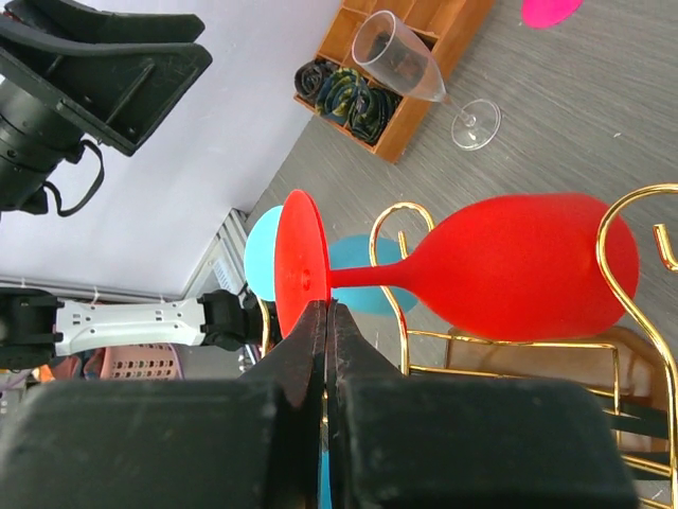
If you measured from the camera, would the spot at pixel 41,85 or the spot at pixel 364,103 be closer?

The spot at pixel 41,85

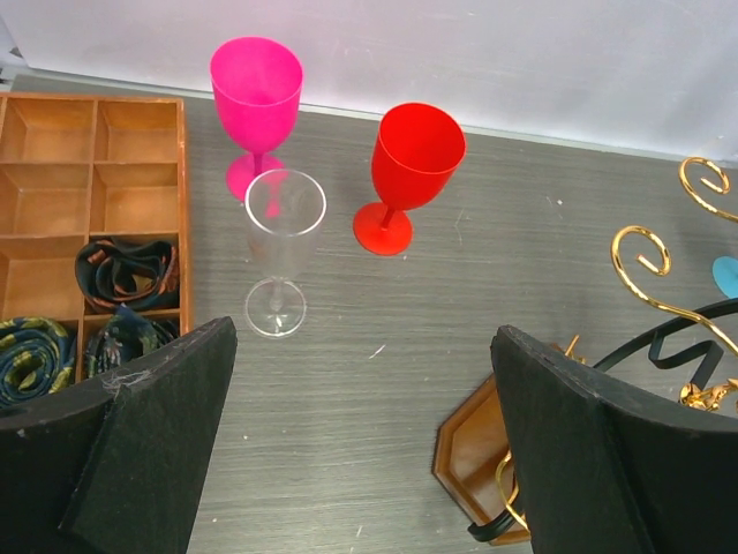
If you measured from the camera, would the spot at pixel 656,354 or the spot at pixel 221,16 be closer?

The spot at pixel 656,354

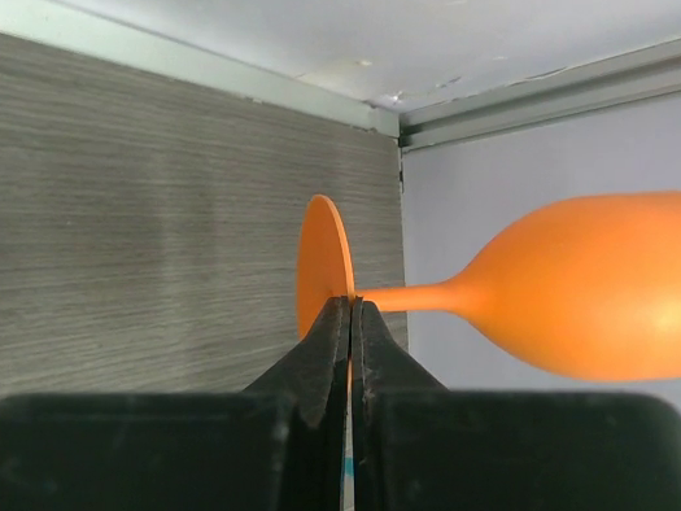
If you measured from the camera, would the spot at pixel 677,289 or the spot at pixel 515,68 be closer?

The spot at pixel 677,289

